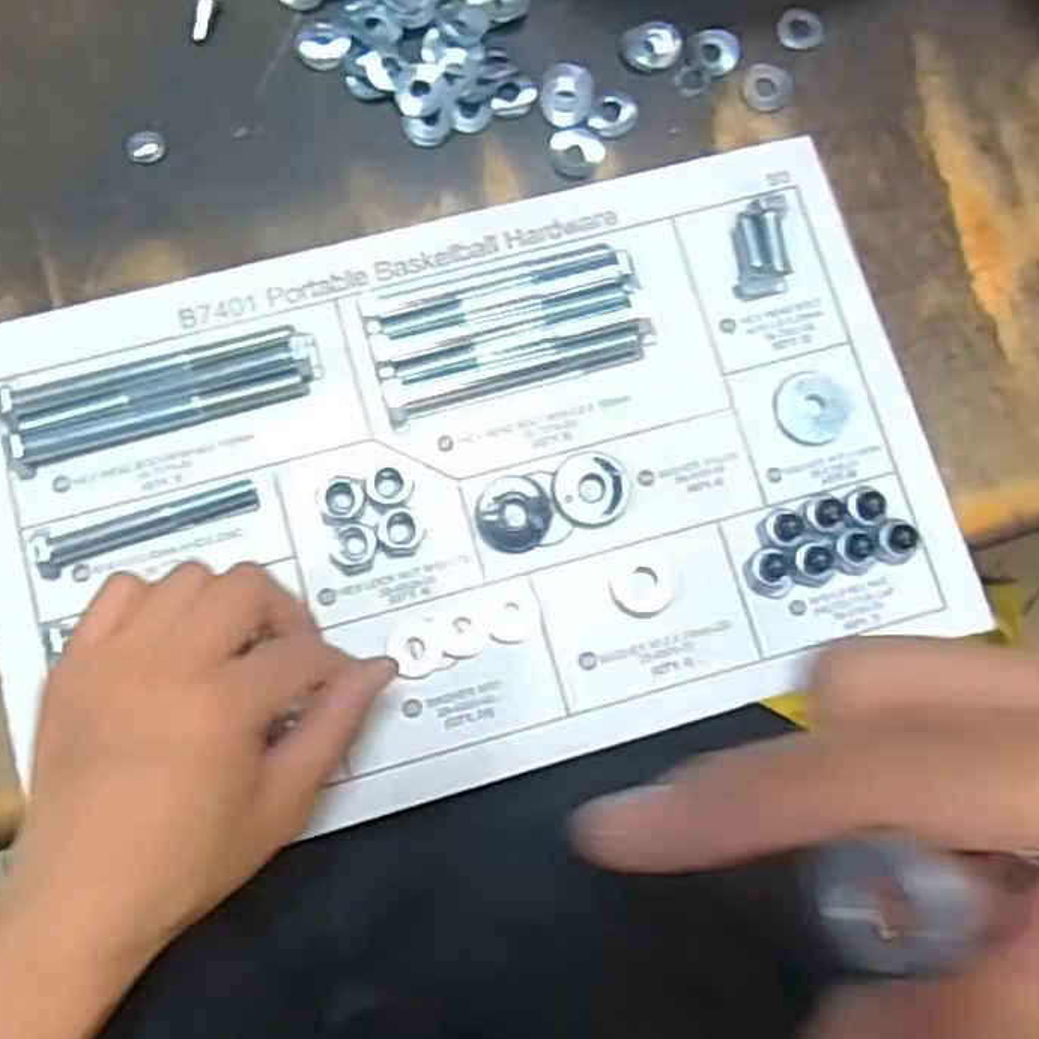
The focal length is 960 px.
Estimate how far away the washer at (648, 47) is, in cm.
42.9
